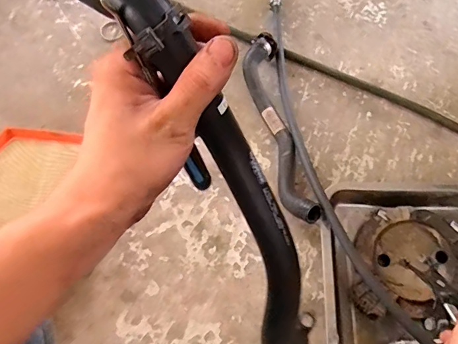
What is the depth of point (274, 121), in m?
0.668
